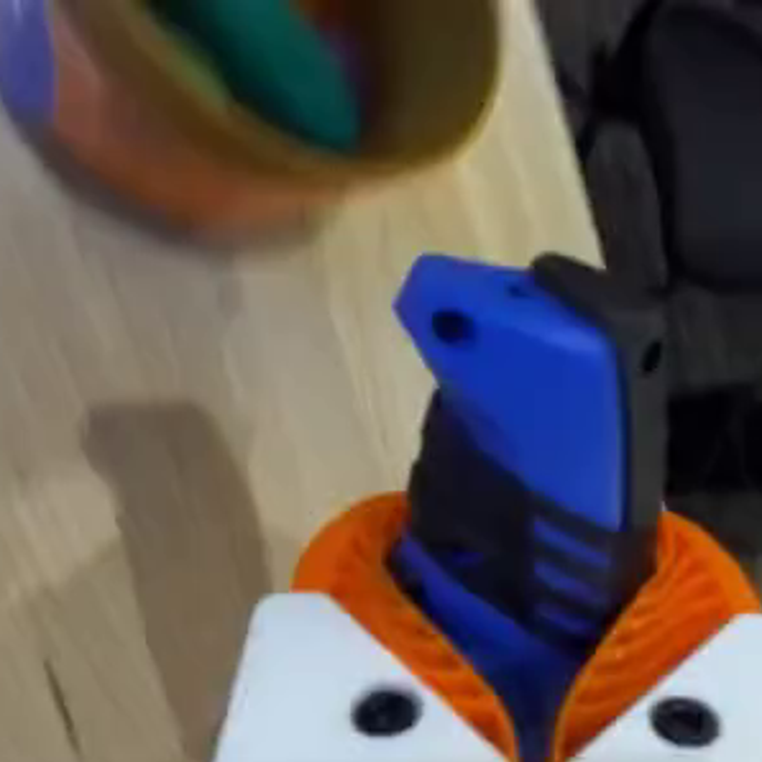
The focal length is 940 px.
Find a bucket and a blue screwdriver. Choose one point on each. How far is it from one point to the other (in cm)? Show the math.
Bucket: at (198, 175), depth ≈ 27.4 cm
Blue screwdriver: at (520, 474), depth ≈ 16.2 cm
Offset across the image ≈ 12.5 cm
Depth offset = 27.4 − 16.2 = 11.2 cm
Straight-line distance = √(offset across the image² + depth offset²) = √(12.5² + 11.2²) = 16.8 cm
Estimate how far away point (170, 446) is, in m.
0.311
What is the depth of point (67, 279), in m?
0.292
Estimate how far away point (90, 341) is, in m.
0.295
